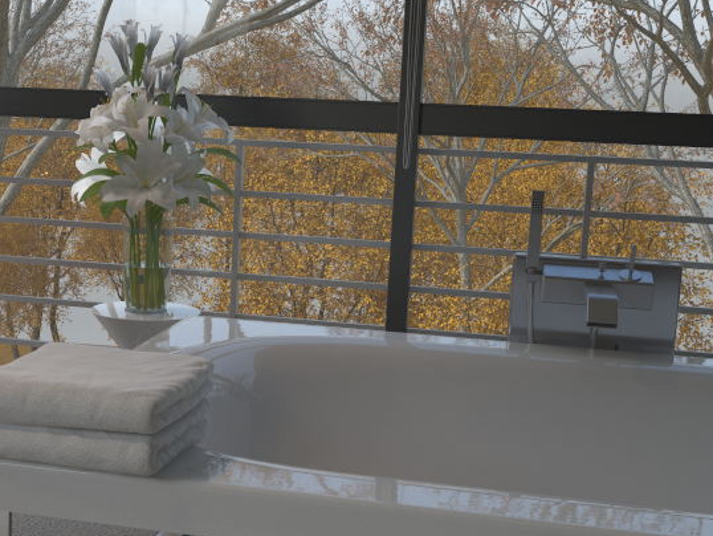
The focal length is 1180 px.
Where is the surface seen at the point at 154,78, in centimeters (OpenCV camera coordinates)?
(-52, -49, 302)

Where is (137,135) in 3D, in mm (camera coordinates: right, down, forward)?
(-560, -337, 2966)

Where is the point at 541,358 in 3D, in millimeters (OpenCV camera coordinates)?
(431, 214, 2822)

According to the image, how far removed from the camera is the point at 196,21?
18.3 feet

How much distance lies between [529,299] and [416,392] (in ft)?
1.28

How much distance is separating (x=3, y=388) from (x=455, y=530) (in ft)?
2.30

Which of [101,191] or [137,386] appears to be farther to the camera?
[101,191]

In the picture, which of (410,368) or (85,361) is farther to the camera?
(410,368)

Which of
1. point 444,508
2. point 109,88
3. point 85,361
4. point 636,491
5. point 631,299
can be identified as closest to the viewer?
point 444,508

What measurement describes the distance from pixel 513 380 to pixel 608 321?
0.84ft

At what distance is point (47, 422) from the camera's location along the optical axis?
5.68 ft

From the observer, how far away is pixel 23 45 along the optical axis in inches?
654

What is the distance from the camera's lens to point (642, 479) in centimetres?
271

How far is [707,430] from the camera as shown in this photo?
8.93 ft

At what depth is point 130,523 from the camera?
5.73ft

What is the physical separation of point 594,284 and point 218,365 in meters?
0.94

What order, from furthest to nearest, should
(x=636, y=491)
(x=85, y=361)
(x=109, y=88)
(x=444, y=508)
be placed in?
1. (x=109, y=88)
2. (x=636, y=491)
3. (x=85, y=361)
4. (x=444, y=508)

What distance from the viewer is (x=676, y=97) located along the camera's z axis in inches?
199

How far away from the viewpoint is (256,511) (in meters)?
1.72

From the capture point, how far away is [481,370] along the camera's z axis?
2.80 m

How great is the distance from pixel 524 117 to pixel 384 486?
1.92 meters

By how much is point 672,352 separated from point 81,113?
6.25 ft

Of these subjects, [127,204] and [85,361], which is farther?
[127,204]
